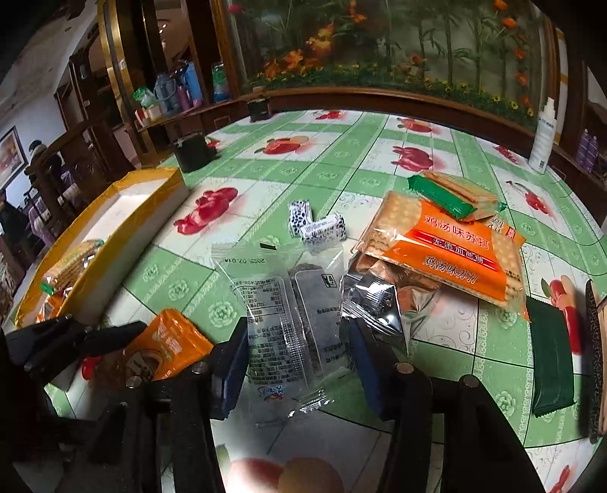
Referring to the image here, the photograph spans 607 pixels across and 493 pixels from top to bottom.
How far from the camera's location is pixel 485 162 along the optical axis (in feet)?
0.881

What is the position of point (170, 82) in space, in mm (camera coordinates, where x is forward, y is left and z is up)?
(1089, 922, 1275)

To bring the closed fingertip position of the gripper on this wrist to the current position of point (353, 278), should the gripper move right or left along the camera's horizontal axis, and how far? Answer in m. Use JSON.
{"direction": "right", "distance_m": 0.029}

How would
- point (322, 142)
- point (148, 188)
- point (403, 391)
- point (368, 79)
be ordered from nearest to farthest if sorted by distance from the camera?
1. point (403, 391)
2. point (148, 188)
3. point (322, 142)
4. point (368, 79)

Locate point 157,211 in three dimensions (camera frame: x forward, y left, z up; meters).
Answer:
(0.227, 0.164, 0.058)

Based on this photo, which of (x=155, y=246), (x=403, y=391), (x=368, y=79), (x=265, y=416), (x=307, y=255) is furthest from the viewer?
(x=368, y=79)

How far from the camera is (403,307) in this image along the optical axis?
0.377 ft

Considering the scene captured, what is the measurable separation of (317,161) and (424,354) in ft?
0.865

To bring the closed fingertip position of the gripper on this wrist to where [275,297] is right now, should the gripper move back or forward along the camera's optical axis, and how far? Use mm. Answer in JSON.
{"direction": "back", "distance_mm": 22}

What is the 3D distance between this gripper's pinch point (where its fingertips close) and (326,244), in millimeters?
75

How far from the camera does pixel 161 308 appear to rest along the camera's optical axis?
16.4cm

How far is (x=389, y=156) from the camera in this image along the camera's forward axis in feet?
0.948

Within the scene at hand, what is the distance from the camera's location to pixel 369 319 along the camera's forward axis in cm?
11.5

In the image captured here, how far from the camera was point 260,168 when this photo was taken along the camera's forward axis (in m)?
0.301

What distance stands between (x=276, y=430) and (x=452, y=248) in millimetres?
138

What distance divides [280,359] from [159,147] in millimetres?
2262

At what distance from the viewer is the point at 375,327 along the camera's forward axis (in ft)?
0.374

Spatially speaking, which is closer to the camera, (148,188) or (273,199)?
(273,199)

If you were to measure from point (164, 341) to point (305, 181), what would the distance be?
0.717 feet

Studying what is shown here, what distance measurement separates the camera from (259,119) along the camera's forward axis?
50.7 centimetres

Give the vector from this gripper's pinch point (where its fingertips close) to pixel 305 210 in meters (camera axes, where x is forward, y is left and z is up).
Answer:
(0.067, -0.003, 0.081)

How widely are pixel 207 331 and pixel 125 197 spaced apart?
0.331 m

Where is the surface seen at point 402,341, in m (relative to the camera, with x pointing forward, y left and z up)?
(0.112, -0.055, -0.043)

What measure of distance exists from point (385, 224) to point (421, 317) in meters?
0.058

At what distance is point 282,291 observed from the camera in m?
0.109

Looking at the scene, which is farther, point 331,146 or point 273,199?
point 331,146

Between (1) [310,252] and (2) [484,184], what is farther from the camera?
(2) [484,184]
